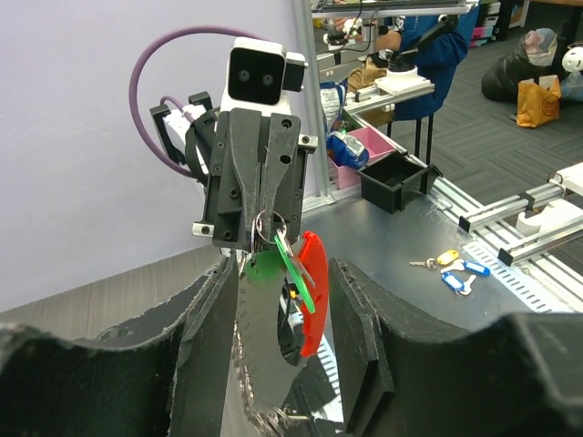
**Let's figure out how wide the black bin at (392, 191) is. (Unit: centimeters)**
about 17.0 cm

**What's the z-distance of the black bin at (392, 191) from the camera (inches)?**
about 30.9 in

